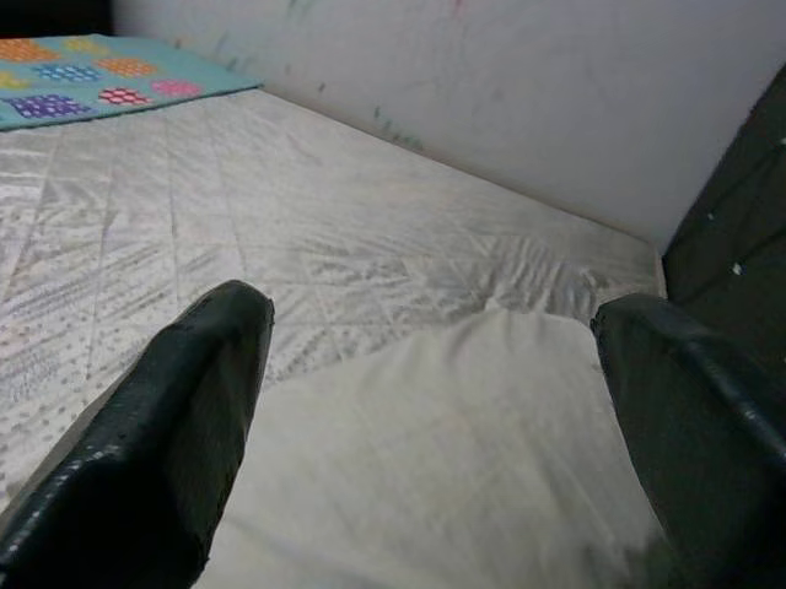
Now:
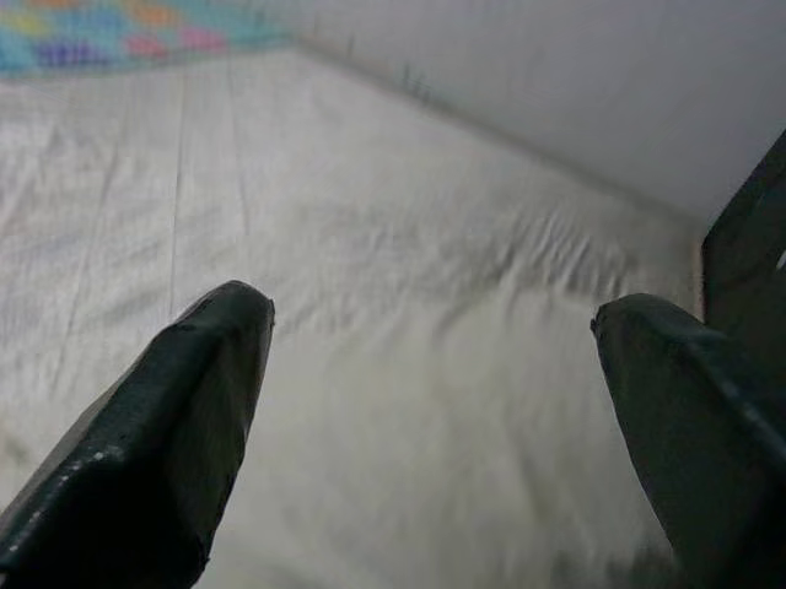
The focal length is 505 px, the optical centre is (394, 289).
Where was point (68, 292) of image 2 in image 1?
[81, 341]
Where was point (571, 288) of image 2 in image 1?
[551, 308]
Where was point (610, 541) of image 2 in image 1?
[625, 530]
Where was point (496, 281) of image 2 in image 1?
[482, 305]
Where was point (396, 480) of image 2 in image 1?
[435, 488]
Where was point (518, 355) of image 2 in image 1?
[523, 370]
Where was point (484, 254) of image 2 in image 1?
[468, 282]
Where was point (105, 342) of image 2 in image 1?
hidden
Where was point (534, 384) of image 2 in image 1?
[541, 396]
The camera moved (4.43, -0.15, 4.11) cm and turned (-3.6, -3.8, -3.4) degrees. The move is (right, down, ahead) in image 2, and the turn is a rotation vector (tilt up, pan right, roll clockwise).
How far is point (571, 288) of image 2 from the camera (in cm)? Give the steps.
Same point in image 1: (551, 308)
Lens distortion: small
Without the rotation = (551, 308) rotated by (3.6, 3.8, 3.4) degrees = (588, 287)
Shift in x = 588 - 571 = 17 px
Pixels from centre = 588 - 394 = 194 px
Depth = (focal length × move right - pixels from centre × move ahead) / shift = (505 × 4.43 - 194 × 4.11) / 17 = (2237.15 - 797.34) / 17 = 1439.81 / 17 = 84.7 cm
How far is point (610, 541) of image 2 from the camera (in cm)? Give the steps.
Same point in image 1: (625, 530)
Lens distortion: small
Without the rotation = (625, 530) rotated by (3.6, 3.8, 3.4) degrees = (645, 513)
Shift in x = 645 - 610 = 35 px
Pixels from centre = 645 - 394 = 251 px
Depth = (focal length × move right - pixels from centre × move ahead) / shift = (505 × 4.43 - 251 × 4.11) / 35 = (2237.15 - 1031.61) / 35 = 1205.54 / 35 = 34.4 cm
